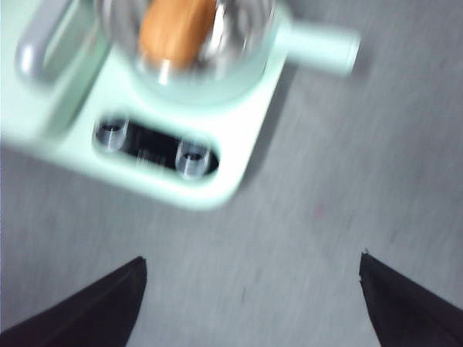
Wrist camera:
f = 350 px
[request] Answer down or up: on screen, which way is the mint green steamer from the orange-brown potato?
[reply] down
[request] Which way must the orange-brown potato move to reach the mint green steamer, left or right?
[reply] left
